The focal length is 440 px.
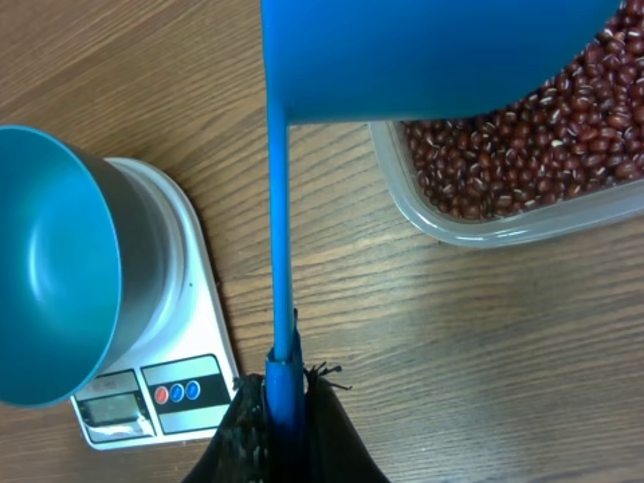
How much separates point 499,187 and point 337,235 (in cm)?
11.3

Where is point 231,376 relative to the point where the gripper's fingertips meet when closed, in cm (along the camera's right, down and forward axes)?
(-5.9, 6.0, 20.7)

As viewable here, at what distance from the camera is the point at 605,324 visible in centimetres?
25.4

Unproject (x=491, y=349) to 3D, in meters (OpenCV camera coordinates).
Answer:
(0.104, 0.066, 0.272)

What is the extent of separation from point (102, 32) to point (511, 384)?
1.305 feet

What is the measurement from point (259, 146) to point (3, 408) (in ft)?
1.153

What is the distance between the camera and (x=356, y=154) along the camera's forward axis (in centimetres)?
29.0

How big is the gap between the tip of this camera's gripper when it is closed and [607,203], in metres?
0.167

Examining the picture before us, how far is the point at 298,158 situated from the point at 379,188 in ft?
0.196

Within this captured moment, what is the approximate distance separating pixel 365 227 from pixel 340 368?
9.8 cm

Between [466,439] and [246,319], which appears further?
[246,319]

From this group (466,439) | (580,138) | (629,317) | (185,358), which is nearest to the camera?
(580,138)

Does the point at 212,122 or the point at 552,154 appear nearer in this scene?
the point at 552,154

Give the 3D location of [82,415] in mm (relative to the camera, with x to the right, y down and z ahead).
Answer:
(-195, 141, 342)

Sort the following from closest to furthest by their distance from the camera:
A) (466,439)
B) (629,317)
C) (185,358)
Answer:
1. (629,317)
2. (466,439)
3. (185,358)

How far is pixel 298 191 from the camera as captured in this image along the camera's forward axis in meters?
0.302

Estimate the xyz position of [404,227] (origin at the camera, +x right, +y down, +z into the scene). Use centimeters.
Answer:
(5.2, -0.9, 28.3)

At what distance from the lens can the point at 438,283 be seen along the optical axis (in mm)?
279

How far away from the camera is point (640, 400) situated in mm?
251

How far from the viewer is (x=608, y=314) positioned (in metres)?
0.254

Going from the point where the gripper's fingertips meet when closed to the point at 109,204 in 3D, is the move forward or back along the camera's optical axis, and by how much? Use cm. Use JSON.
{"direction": "forward", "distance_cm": 12.9}

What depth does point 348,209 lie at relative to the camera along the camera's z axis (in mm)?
293

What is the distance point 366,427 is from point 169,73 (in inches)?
11.65

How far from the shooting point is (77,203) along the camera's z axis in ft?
0.997

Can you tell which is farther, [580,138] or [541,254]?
[541,254]

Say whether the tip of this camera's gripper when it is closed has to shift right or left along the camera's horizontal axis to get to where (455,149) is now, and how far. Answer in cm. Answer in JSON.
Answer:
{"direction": "right", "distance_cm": 7.3}

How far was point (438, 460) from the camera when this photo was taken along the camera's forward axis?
0.930 feet
